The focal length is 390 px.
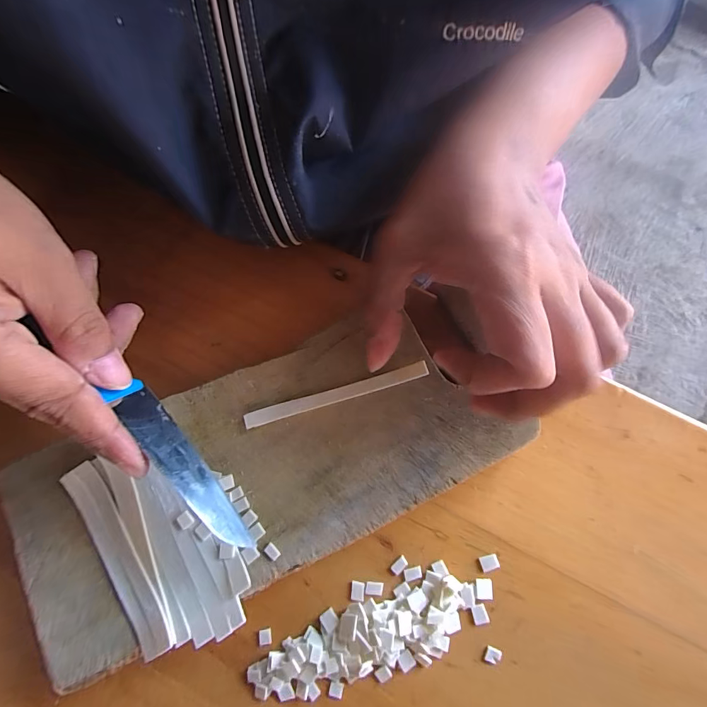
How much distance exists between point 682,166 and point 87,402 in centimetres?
141.3

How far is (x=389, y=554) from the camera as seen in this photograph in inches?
7.86

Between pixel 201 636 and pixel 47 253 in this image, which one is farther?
pixel 201 636

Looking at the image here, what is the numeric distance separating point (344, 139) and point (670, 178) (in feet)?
4.153

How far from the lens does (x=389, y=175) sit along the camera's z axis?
20.1 centimetres

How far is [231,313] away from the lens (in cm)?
22.2

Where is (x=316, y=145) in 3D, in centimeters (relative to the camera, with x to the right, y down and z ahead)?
(-1.7, -9.5, 17.5)

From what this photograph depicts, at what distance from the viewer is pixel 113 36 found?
5.41 inches

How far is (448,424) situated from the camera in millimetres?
194

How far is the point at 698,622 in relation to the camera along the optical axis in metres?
0.188

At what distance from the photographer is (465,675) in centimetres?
18.9

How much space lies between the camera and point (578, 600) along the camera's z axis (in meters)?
0.192

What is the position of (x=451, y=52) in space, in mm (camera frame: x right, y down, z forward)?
(42, -130, 162)

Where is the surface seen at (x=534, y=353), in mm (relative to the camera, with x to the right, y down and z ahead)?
(62, 0, 133)

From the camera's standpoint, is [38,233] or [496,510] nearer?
[38,233]

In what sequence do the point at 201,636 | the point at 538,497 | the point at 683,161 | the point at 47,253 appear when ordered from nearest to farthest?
the point at 47,253, the point at 201,636, the point at 538,497, the point at 683,161

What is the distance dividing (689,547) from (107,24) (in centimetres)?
33.3

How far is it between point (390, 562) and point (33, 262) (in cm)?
20.2

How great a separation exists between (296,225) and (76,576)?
0.636 ft

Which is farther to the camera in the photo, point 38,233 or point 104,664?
point 104,664

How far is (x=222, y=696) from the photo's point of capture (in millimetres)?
193

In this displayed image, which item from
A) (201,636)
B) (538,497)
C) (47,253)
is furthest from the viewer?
(538,497)

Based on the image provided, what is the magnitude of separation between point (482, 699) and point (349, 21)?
0.312 metres
